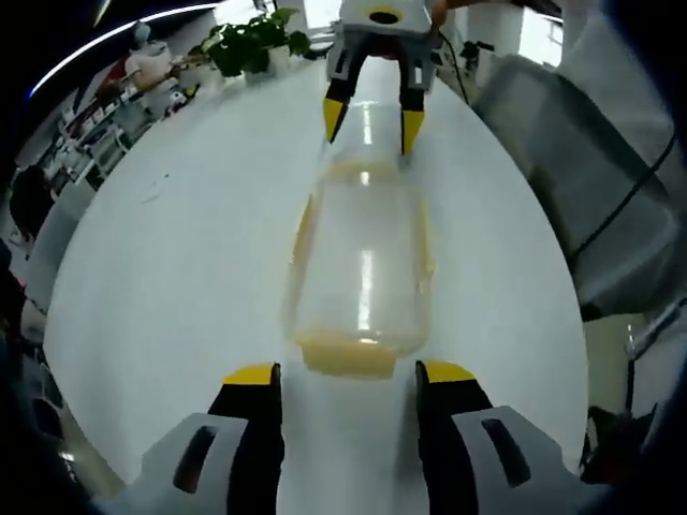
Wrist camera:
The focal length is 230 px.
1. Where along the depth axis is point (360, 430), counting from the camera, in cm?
It's about 12.1 centimeters away.
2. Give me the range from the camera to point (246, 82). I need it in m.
Somewhere near 0.594 meters.
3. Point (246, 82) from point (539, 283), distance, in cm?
approx 98.8 centimeters
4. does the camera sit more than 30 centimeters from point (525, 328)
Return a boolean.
False
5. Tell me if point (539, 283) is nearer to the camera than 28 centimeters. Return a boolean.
True
